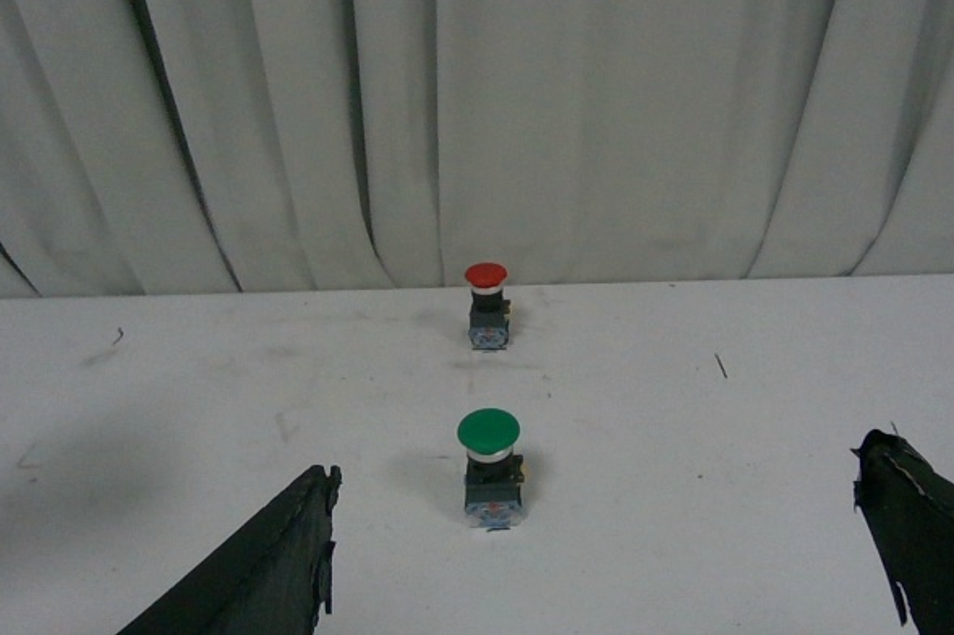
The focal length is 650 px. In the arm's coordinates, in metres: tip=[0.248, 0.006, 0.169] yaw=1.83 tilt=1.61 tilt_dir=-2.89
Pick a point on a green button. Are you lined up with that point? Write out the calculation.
Green button: pixel (488, 430)
Going straight down, the gripper lands: below the picture
Error right in the picture ≈ -0.032 m
Error up in the picture ≈ 0.239 m
Picture right, in the arm's axes = (cos(yaw), sin(yaw)) = (cos(1.83), sin(1.83)) = (-0.256, 0.967)
Picture up, in the arm's axes = (-sin(yaw), cos(yaw)) = (-0.967, -0.256)
Move = error right * picture right + error up * picture up = -0.032 * (-0.256, 0.967) + 0.239 * (-0.967, -0.256) = (-0.223, -0.092) m
Target = tip + move = (0.248, 0.006) + (-0.223, -0.092) = (0.025, -0.086) m
Distance to move = sqrt((-0.223)^2 + (-0.092)^2) = 0.241 m
Lined up (within 0.02 m)? 0.241 >= 0.02, so no
